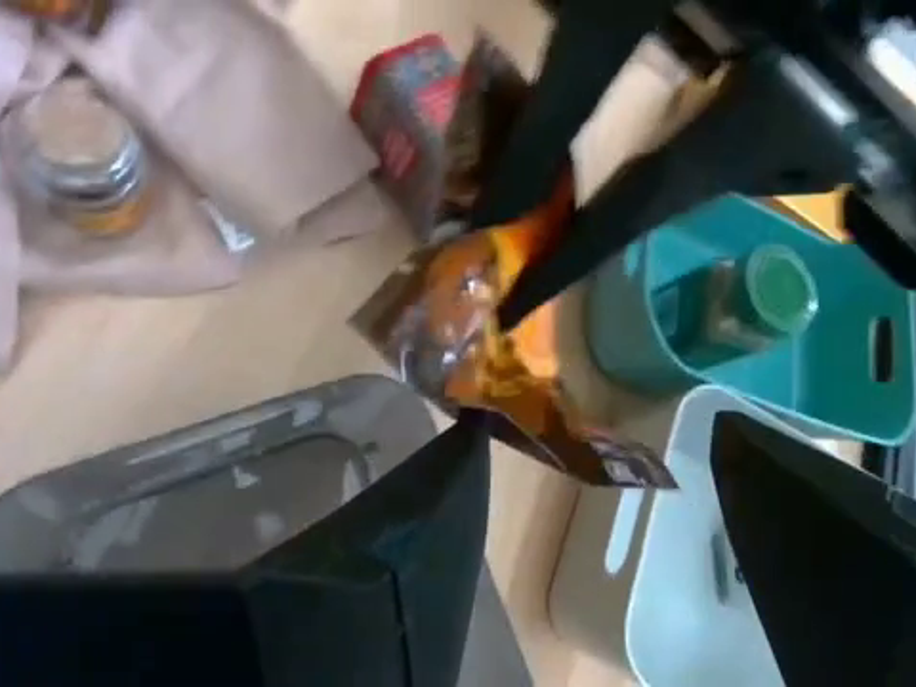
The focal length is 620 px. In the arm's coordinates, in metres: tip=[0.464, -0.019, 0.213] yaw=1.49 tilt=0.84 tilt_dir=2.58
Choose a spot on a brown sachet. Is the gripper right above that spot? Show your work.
Brown sachet: pixel (474, 365)
Spot straight below the gripper: (534, 467)
Gap right in the picture ≈ -0.015 m
Gap up in the picture ≈ 0.020 m
Picture right, in the arm's axes = (cos(yaw), sin(yaw)) = (cos(1.49), sin(1.49)) = (0.081, 0.997)
Picture up, in the arm's axes = (-sin(yaw), cos(yaw)) = (-0.997, 0.081)
Move = gap right × picture right + gap up × picture up = -0.015 × (0.081, 0.997) + 0.020 × (-0.997, 0.081) = (-0.021, -0.013) m
Goal = tip + move = (0.464, -0.019) + (-0.021, -0.013) = (0.443, -0.032) m
Length of the move = √((-0.021)² + (-0.013)²) = 0.025 m
Lined up (within 0.02 m)? 0.025 ≥ 0.02, so no
